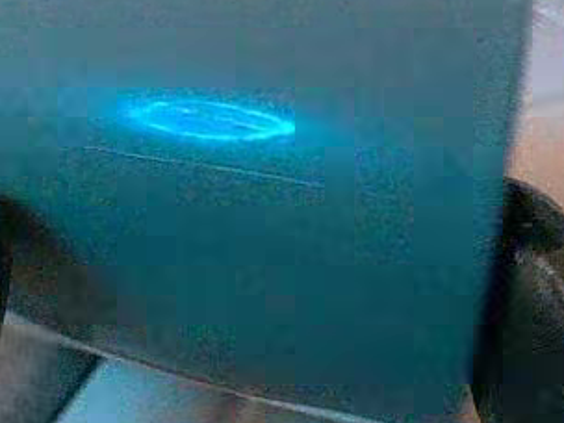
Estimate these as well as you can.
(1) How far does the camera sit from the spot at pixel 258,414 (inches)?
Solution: 5.4 inches
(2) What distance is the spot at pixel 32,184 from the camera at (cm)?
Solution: 9.2 centimetres
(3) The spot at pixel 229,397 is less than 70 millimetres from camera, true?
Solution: no
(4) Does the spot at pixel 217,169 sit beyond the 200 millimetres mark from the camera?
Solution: no
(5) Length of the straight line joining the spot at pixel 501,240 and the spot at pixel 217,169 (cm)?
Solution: 3.2 centimetres
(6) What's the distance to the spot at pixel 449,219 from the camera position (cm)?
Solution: 8.2 centimetres
